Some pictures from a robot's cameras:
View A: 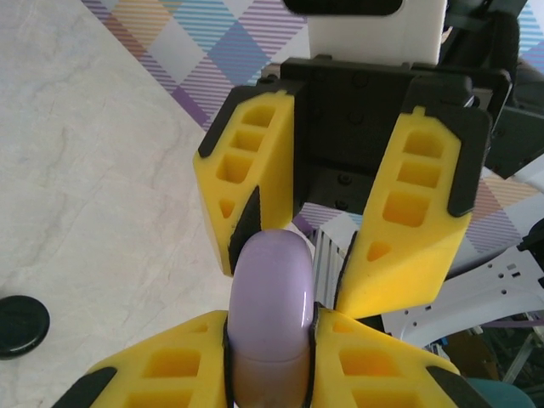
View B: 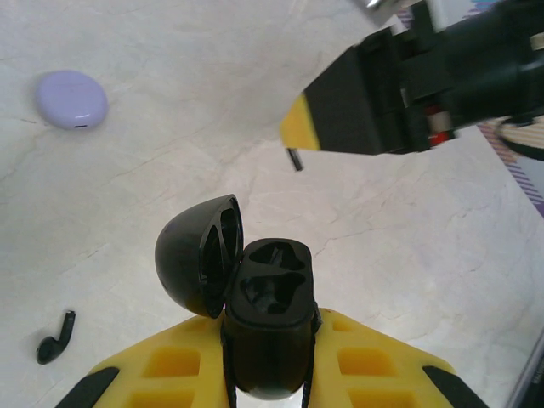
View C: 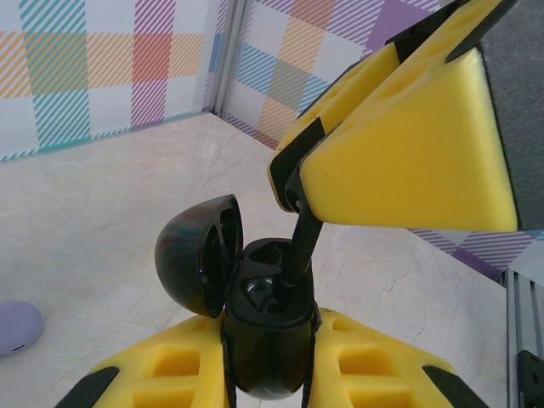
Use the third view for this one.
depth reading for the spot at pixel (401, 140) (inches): 2.5
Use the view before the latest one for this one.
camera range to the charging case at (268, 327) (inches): 2.6
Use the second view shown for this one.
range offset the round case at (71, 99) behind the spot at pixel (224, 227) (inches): 6.4
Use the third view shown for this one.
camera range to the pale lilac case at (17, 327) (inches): 11.5
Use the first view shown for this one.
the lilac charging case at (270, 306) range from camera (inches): 2.7
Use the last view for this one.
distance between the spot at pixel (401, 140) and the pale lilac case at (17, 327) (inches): 14.1
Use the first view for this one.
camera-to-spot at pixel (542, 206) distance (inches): 26.0
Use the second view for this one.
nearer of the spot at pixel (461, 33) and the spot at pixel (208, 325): spot at pixel (208, 325)
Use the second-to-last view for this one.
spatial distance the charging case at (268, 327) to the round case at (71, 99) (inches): 10.4
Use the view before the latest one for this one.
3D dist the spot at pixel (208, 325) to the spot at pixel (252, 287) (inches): 0.5
